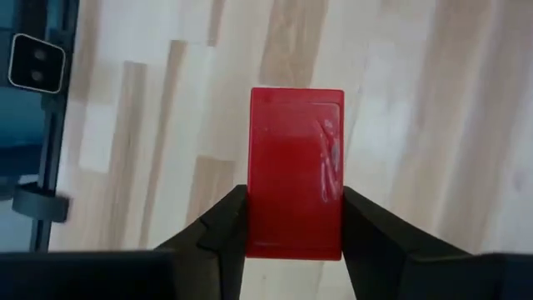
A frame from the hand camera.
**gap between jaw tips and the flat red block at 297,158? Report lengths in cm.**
Something like 2.2 centimetres.

